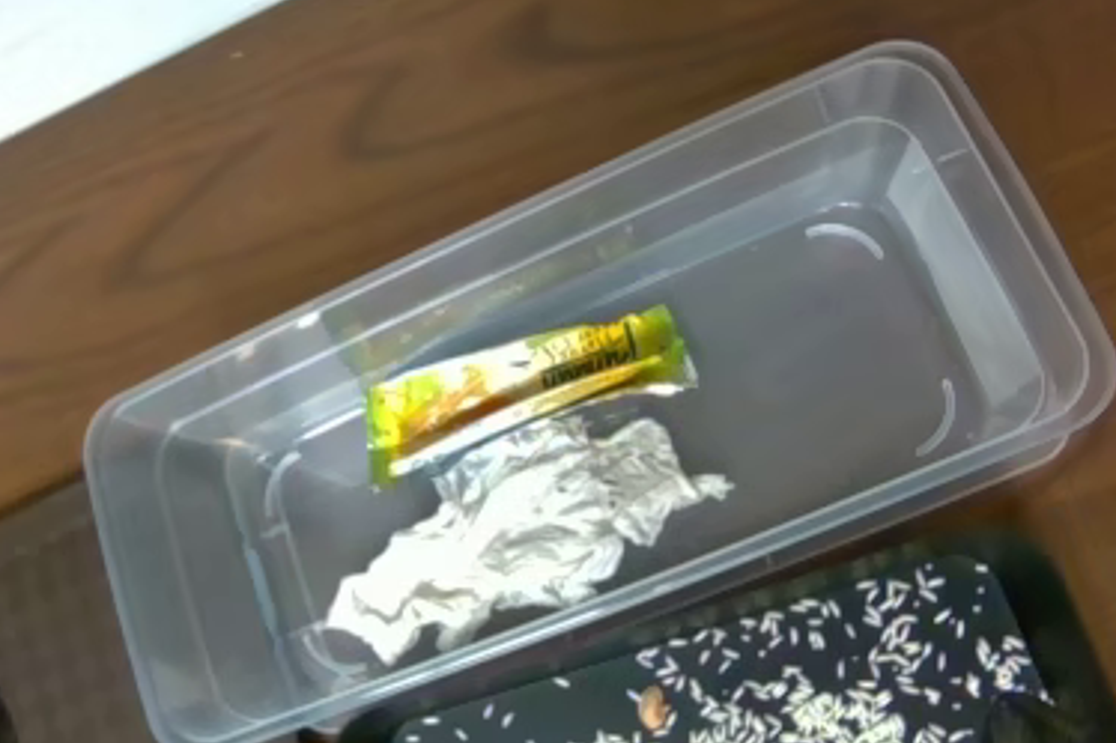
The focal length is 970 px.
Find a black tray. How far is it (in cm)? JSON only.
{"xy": [562, 693], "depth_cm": 38.9}
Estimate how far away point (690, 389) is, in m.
0.392
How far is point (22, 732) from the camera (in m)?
0.453
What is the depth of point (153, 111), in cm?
50.0
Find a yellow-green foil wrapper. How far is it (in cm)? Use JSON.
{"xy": [464, 398], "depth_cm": 39.4}
